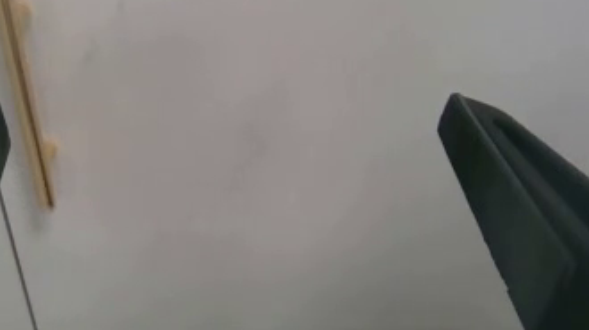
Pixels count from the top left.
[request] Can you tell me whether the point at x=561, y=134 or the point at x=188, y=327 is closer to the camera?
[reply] The point at x=561, y=134.
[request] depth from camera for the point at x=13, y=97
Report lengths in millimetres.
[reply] 271 mm.
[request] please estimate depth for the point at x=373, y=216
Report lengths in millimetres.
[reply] 377 mm.
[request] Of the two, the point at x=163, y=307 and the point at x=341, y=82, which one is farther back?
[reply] The point at x=163, y=307.
